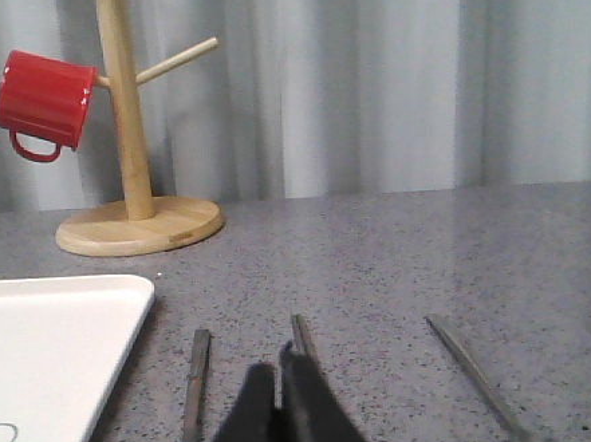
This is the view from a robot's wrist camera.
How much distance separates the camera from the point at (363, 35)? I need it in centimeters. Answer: 65.7 cm.
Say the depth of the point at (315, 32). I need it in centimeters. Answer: 63.1 cm.
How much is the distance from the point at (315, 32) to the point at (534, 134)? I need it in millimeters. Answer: 243 mm.
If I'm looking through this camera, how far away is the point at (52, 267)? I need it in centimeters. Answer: 52.2 cm.
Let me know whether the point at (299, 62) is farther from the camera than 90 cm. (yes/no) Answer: No.
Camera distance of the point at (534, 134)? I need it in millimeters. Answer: 677 mm.
